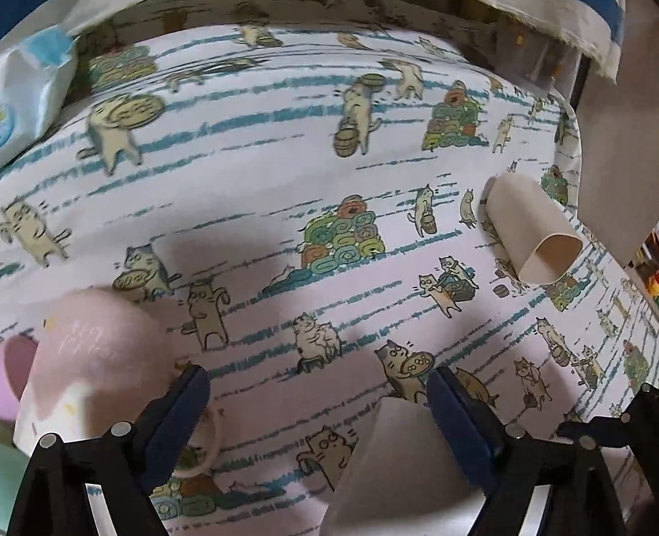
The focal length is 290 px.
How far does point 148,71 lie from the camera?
137 millimetres

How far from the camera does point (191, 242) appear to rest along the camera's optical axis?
0.170m

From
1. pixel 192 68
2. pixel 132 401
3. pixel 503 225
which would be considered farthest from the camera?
pixel 503 225

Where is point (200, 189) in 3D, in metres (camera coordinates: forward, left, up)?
(0.145, 0.069, 0.044)

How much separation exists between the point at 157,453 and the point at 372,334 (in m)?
0.161

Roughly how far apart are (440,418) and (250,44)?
248 mm

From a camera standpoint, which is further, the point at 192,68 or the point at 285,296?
the point at 285,296

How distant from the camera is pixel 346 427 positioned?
15.7 centimetres

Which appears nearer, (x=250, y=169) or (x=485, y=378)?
(x=250, y=169)

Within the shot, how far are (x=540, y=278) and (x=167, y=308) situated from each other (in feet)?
1.139

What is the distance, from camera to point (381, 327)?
20.4 centimetres

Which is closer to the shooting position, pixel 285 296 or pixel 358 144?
pixel 358 144

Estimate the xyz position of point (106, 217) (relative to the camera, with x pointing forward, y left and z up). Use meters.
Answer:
(0.121, 0.117, 0.029)

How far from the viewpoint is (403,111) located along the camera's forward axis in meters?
0.174

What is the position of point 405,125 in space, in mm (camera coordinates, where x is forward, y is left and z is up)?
(184, -54, 100)

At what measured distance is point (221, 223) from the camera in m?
0.171

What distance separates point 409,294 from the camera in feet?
0.738

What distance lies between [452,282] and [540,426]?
0.142m

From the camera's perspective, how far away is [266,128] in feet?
0.459

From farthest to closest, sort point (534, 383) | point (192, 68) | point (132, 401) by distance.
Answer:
point (534, 383) > point (192, 68) > point (132, 401)

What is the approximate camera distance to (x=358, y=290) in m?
0.224

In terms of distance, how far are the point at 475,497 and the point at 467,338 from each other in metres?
0.143

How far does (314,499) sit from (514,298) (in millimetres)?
229
